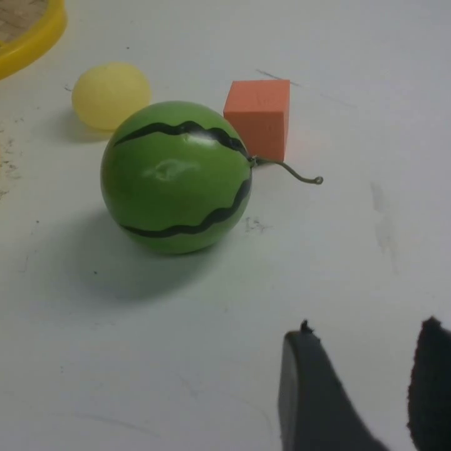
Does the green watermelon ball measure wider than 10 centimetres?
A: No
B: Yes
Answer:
A
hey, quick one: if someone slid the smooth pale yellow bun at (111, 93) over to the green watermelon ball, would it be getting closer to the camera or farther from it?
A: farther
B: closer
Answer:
B
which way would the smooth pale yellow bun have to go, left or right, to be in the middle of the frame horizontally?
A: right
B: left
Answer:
A
